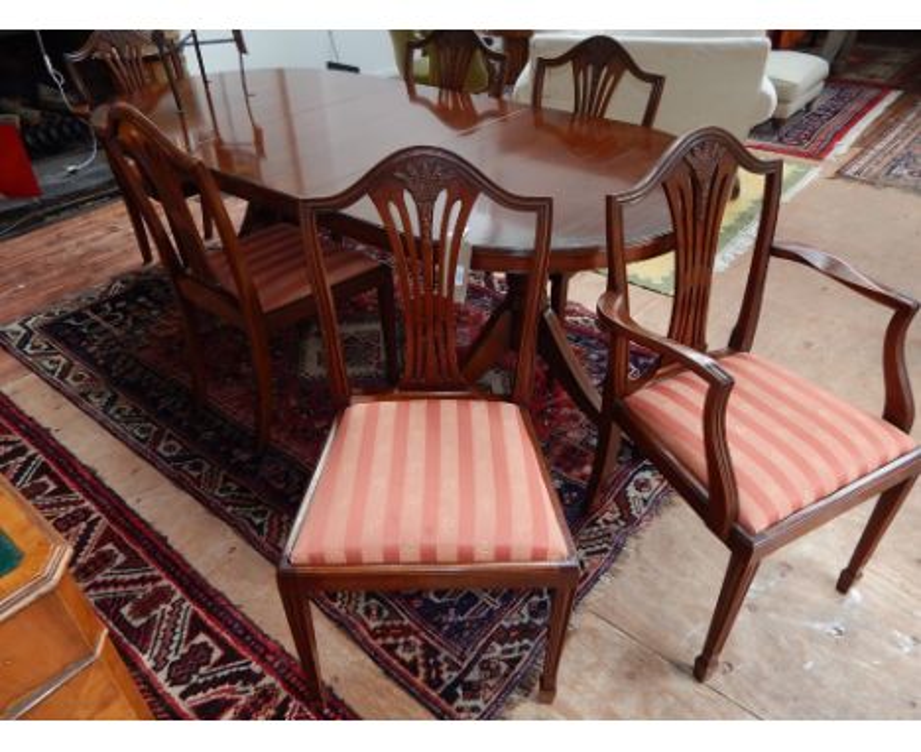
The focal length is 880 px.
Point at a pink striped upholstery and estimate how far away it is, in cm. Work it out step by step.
Pixel: (772, 436)
Edge pixels: (626, 402), (908, 451)
Size in pixels = sqrt((908 - 626)**2 + (451 - 402)**2) = 286 px
Physical size ~ 54.9 cm
Distance = focal length * physical size / size in pixels = 880 * 54.9 / 286 = 168.9 cm
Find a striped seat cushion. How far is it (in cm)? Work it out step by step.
Pixel: (431, 489)
Edge pixels: (313, 495), (546, 485)
Size in pixels = sqrt((546 - 313)**2 + (495 - 485)**2) = 233 px
Physical size ~ 42.3 cm
Distance = focal length * physical size / size in pixels = 880 * 42.3 / 233 = 159.8 cm
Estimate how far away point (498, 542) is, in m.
1.517
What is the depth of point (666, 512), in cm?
213.7
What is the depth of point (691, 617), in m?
1.903
